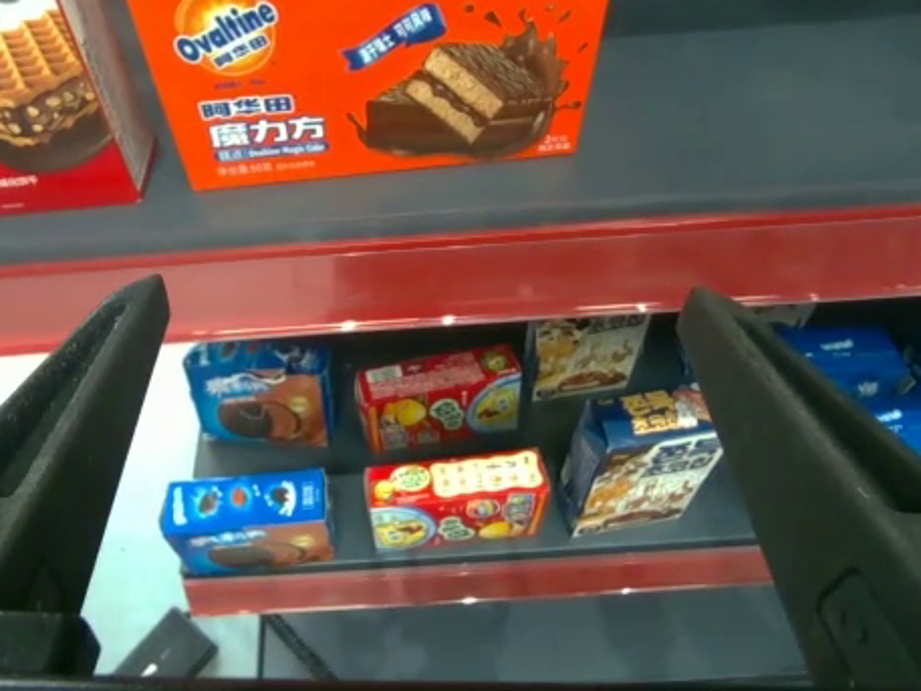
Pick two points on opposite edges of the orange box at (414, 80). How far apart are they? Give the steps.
Real span ~ 16.4 cm
Opposite edges: (156, 80), (589, 80)
Span in the image = 589 - 156 = 433 px
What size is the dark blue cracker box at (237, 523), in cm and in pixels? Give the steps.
Real span ~ 12.7 cm
Opposite edges: (164, 531), (328, 514)
Span in the image = sqrt((328 - 164)**2 + (531 - 514)**2) = 165 px
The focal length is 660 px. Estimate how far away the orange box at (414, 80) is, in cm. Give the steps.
Distance = focal length * real span / span in the image = 660 * 16.4 / 433 = 25.0 cm
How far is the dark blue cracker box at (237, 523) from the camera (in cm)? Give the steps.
Distance = focal length * real span / span in the image = 660 * 12.7 / 165 = 50.8 cm
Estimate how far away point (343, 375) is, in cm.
63.8
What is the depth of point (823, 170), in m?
0.267
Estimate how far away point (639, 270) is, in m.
0.267
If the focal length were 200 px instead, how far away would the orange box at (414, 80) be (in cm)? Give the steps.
Distance = focal length * real span / span in the image = 200 * 16.4 / 433 = 7.6 cm
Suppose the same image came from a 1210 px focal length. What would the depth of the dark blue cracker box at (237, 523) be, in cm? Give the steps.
Distance = focal length * real span / span in the image = 1210 * 12.7 / 165 = 93.1 cm
